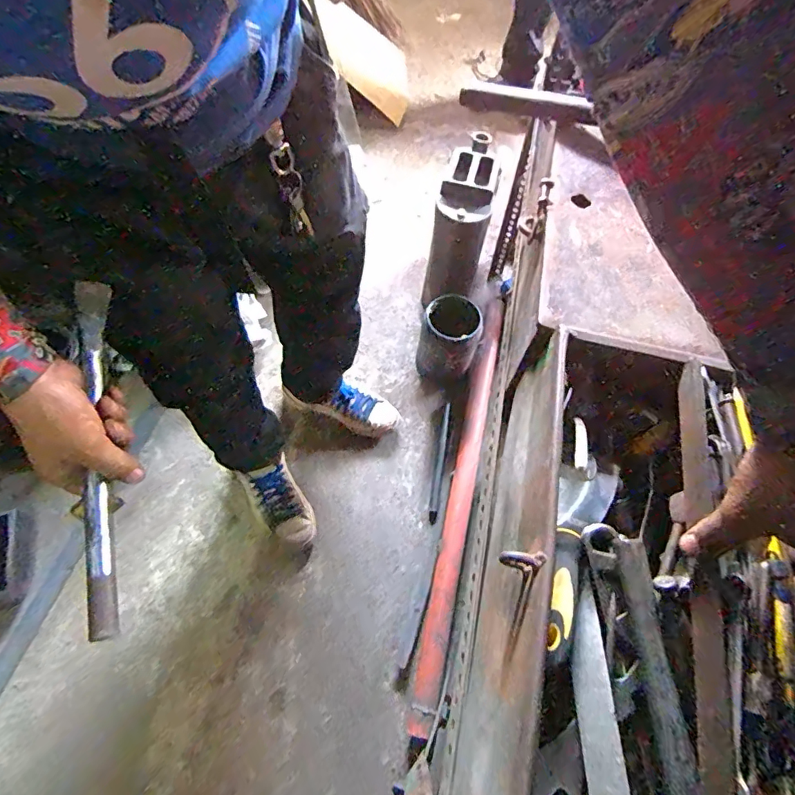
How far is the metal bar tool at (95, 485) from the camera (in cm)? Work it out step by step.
Edges: (92, 282), (101, 640)
True size across the line of sight ≈ 31.1 cm
Size in the image = √((101 - 92)² + (640 - 282)²) = 358 px
Focal length ≈ 470 px
Distance = focal length · true size / size in the image = 470 · 31.1 / 358 = 40.8 cm
